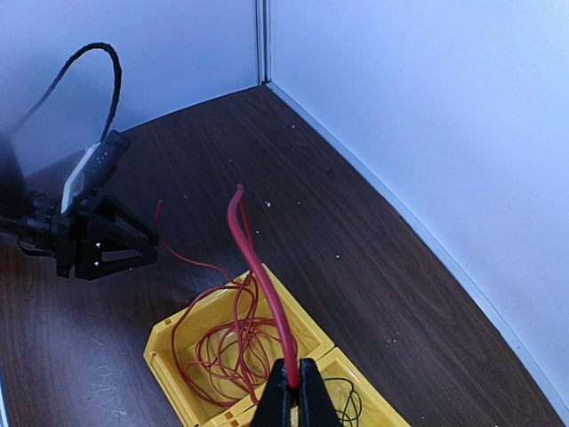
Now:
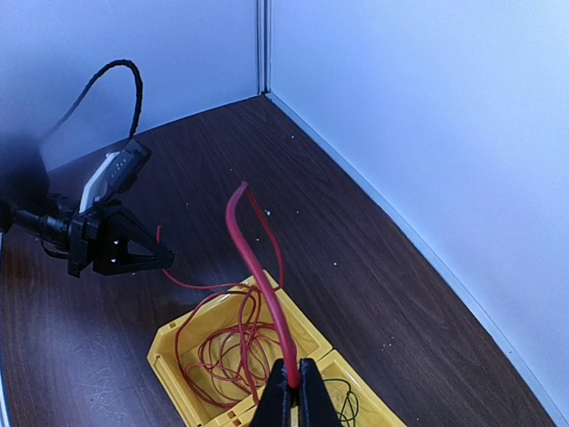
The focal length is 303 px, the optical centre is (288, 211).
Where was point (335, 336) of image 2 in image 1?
[338, 332]
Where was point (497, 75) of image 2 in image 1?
[504, 59]
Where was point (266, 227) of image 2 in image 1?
[266, 219]
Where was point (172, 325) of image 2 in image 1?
[168, 321]
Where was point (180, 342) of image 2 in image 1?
[176, 339]
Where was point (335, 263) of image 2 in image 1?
[338, 256]
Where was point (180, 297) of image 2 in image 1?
[177, 292]
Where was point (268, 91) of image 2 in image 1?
[268, 80]
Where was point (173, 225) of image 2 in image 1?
[171, 218]
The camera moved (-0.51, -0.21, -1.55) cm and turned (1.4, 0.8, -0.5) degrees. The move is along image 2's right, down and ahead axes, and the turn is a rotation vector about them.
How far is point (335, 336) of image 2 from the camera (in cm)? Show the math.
In image 1: (338, 332)
Lens distortion: too large to triangulate
Depth ≈ 36.9 cm
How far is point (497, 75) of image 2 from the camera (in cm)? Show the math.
In image 1: (504, 59)
Lens distortion: too large to triangulate
Depth ≈ 26.7 cm
